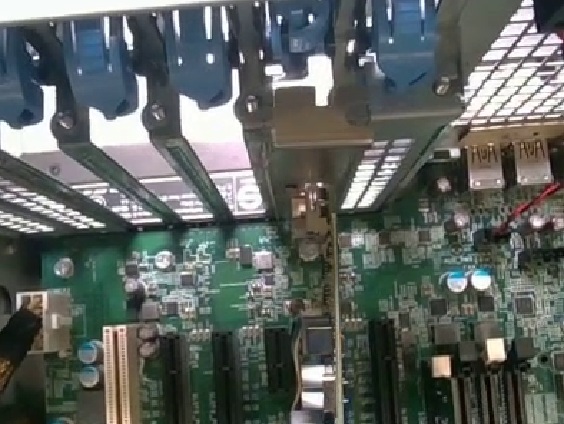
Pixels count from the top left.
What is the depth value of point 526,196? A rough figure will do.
9 in, roughly.
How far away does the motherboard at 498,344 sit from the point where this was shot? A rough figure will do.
Roughly 8 in.
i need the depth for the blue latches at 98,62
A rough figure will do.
The depth is 4 in.
